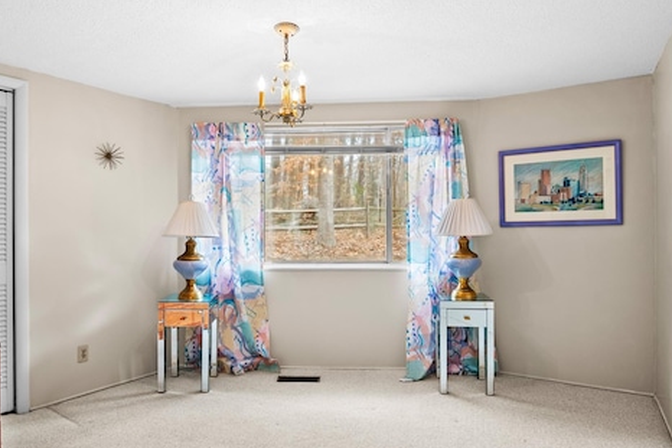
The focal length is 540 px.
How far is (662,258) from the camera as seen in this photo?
11.0 feet

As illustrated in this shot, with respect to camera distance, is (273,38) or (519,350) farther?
(519,350)

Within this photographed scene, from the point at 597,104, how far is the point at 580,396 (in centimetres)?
204

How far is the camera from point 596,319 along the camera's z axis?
3.92 m

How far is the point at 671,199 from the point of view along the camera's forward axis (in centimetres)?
295

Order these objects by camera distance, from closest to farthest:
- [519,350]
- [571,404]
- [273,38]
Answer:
[273,38], [571,404], [519,350]

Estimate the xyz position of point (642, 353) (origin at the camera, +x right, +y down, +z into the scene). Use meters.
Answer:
(2.11, 0.90, 3.77)

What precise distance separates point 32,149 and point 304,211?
2069 mm

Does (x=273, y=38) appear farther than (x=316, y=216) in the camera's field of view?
No

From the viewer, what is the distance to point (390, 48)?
10.3 feet

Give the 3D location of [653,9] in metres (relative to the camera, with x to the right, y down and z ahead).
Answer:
(1.51, -1.02, 2.64)

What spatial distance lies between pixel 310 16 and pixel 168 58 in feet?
3.57

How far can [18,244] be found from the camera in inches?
135

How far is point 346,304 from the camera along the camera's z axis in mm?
4412

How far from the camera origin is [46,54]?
319cm

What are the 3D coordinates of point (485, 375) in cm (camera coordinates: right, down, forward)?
(111, 113, 405)

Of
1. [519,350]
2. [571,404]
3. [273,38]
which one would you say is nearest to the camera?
[273,38]

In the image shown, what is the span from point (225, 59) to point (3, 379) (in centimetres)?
245

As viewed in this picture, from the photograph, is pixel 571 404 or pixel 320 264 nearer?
pixel 571 404

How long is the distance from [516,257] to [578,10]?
202 centimetres

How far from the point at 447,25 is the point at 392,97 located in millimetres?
1464

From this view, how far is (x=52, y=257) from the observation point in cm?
360

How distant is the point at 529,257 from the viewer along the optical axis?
4158mm
